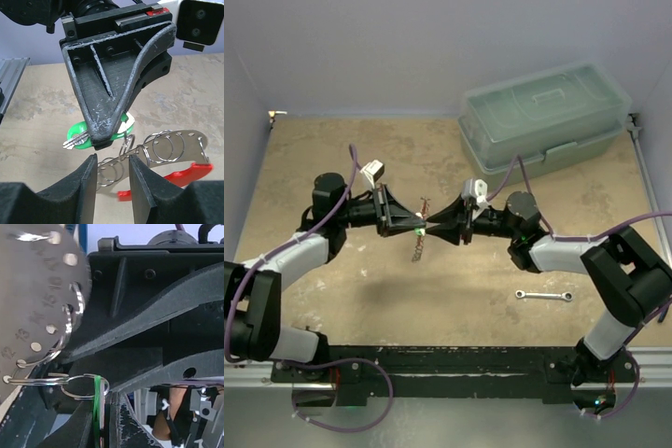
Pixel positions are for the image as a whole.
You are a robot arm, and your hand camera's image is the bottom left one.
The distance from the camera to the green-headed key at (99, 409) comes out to 0.118 meters.
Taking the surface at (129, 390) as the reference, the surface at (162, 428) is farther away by 1.568 meters.
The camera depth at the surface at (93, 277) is 0.197 meters.
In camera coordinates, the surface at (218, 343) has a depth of 0.202 meters.
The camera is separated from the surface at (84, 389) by 0.163 meters.
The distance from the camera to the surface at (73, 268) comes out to 0.158 meters.
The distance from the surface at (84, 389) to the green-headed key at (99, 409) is 0.046 meters.
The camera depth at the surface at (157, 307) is 0.163 meters.
